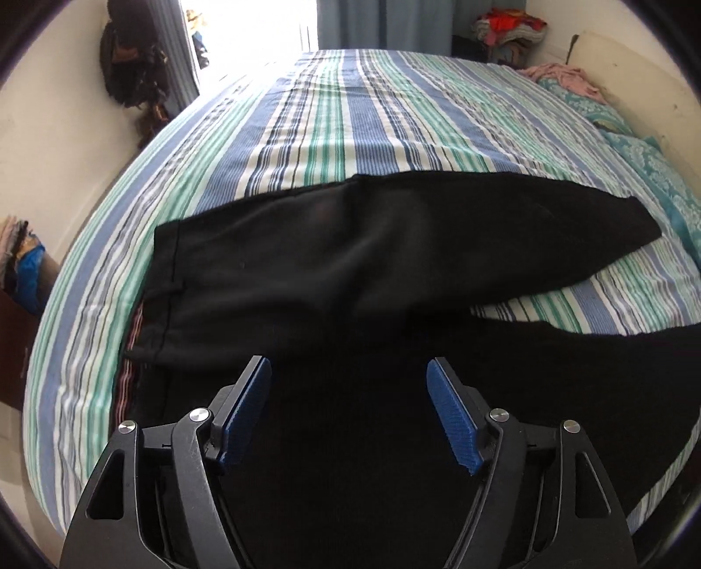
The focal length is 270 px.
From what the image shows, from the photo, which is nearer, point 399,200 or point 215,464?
point 215,464

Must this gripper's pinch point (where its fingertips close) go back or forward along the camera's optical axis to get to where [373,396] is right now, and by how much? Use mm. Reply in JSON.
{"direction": "forward", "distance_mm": 33}

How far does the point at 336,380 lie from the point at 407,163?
0.951 ft

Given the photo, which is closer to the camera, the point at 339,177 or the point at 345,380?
the point at 345,380

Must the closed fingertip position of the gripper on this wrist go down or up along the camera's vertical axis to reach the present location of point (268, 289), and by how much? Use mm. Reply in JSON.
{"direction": "up", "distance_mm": 34}

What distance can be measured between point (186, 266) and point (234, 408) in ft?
0.639

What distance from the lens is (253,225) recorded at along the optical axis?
0.248m

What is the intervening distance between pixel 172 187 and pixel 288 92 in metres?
0.416

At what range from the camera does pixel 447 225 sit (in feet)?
0.777

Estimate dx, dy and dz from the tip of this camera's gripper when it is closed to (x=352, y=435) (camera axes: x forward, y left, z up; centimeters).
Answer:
(1.9, -0.2, -5.6)

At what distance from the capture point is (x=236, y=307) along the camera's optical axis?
193 millimetres

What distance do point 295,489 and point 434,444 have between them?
0.303ft

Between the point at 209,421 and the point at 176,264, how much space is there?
0.694ft

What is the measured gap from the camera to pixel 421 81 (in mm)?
606

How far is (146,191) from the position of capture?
1.072 feet

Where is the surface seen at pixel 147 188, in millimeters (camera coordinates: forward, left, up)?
(332, 332, 167)

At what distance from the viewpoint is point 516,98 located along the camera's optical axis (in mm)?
632

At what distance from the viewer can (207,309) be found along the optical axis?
193mm

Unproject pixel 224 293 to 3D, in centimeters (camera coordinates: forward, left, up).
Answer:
(19.9, 9.9, -0.4)

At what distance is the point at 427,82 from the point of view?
60.1cm

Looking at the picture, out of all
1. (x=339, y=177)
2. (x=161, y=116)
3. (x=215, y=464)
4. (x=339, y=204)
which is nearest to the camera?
(x=215, y=464)

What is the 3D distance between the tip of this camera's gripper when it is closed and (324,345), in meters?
0.054

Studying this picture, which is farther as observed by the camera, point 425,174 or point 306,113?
point 306,113

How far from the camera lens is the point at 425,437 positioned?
148mm

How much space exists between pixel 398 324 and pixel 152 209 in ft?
1.187

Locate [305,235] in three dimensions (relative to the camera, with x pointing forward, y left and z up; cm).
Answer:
(23.0, 3.8, 4.7)

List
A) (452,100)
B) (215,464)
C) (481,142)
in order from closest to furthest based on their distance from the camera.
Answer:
(215,464) < (481,142) < (452,100)
